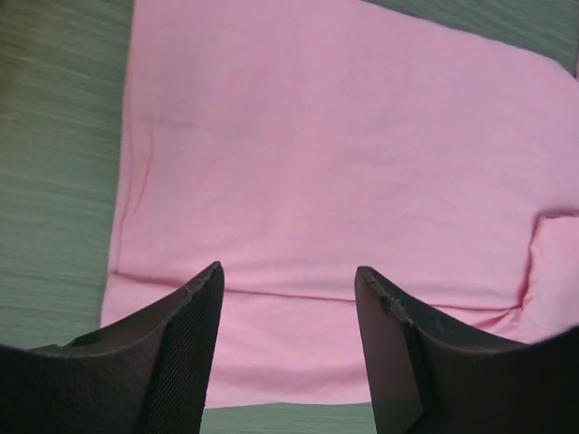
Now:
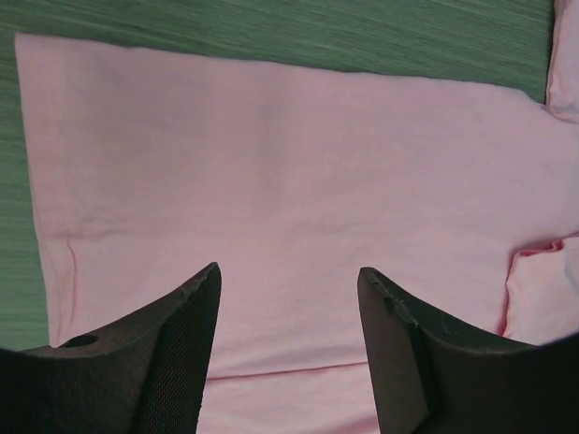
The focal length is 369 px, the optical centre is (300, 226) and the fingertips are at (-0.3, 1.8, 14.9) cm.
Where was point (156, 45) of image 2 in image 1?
out of view
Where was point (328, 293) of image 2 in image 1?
[371, 224]
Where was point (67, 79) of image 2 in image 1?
out of view
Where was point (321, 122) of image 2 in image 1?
[383, 59]
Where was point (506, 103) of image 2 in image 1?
[544, 71]
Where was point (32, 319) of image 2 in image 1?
[104, 200]
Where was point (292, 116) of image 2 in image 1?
[360, 49]
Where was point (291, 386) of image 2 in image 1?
[325, 315]
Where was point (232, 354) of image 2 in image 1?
[276, 270]
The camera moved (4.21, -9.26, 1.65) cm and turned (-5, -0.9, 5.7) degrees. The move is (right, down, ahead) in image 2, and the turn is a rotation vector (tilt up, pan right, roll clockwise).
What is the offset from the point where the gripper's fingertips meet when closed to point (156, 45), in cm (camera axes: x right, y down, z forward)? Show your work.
In image 1: out of view, so can't triangulate
Depth ≈ 22.5 cm
Right of the camera ≈ -8.9 cm
Down from the camera ≈ -11.2 cm
From the fingertips = (right, down, depth) - fingertips = (-8.9, -11.2, 22.5) - (-0.3, 1.8, 14.9) = (-8.6, -13.0, 7.6) cm
Would closing now pinch that exact spot? no
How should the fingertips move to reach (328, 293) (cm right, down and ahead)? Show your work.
In image 1: (371, 224)
Lens distortion: small
Corrected for the turn = (371, 224) rotated by (5, 0.9, -5.7) degrees = (375, 184)
Shift in y = 184 - 293 = -109 px
Pixels from centre = 184 - 226 = -42 px
Depth = (focal length × move down - pixels from centre × move ahead) / shift = (369 × (-9.26) - (-42) × 1.65) / (-109) = (-3416.94 - (-69.3)) / (-109) = -3347.64 / (-109) = 30.7 cm
Right of the camera = (x - centre x) × depth / focal length = (328 - 300) × 30.7 / 369 = 2.3 cm
Down from the camera = (y - centre y) × depth / focal length = (293 - 226) × 30.7 / 369 = 5.6 cm
From the fingertips = (right, down, depth) - fingertips = (2.3, 5.6, 30.7) - (-0.3, 1.8, 14.9) = (2.6, 3.8, 15.8) cm
Would closing now pinch that exact spot? no
